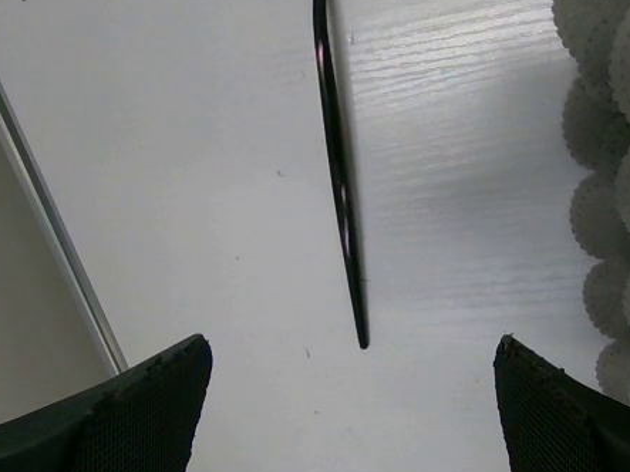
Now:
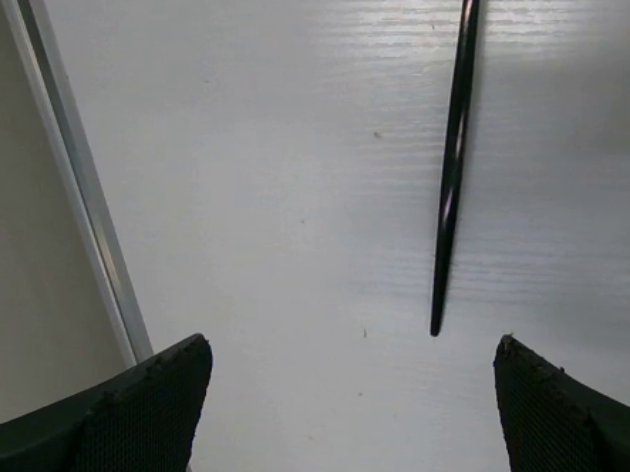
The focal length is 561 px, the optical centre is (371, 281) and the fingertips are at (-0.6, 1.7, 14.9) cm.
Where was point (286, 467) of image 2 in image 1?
out of view
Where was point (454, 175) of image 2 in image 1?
[344, 202]
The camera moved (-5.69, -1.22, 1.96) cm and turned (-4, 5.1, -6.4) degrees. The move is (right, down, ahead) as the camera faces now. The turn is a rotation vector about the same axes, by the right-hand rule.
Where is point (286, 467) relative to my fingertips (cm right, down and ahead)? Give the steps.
Match in image 1: out of view, so can't triangulate
Estimated depth ≈ 32.6 cm
Right of the camera = (x - centre x) · depth / focal length = (286 - 371) · 32.6 / 561 = -4.9 cm
Down from the camera = (y - centre y) · depth / focal length = (467 - 281) · 32.6 / 561 = 10.8 cm
From the fingertips = (right, down, depth) - fingertips = (-4.9, 10.8, 32.6) - (-0.6, 1.7, 14.9) = (-4.3, 9.1, 17.7) cm
Between the fingers? no
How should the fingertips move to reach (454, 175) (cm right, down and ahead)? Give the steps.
Match in image 1: (344, 202)
Lens distortion: small
Corrected for the turn = (344, 202) rotated by (4, -5.1, 6.4) degrees = (304, 155)
Shift in x = 304 - 454 = -150 px
Pixels from centre = 304 - 371 = -67 px
Depth = (focal length · move right - pixels from centre · move ahead) / shift = (561 · (-5.69) - (-67) · 1.96) / (-150) = (-3192.09 - (-131.32)) / (-150) = -3060.77 / (-150) = 20.4 cm
Right of the camera = (x - centre x) · depth / focal length = (454 - 371) · 20.4 / 561 = 3.0 cm
Down from the camera = (y - centre y) · depth / focal length = (175 - 281) · 20.4 / 561 = -3.9 cm
From the fingertips = (right, down, depth) - fingertips = (3.0, -3.9, 20.4) - (-0.6, 1.7, 14.9) = (3.6, -5.6, 5.5) cm
Between the fingers? no
